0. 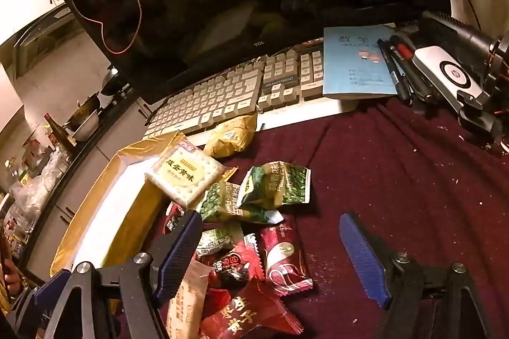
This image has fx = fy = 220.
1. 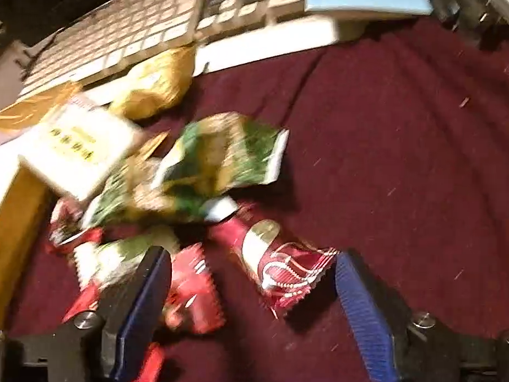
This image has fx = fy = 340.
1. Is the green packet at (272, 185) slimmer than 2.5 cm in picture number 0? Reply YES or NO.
NO
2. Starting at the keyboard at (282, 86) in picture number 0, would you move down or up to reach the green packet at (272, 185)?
down
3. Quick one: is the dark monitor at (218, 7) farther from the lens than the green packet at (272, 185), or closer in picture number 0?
farther
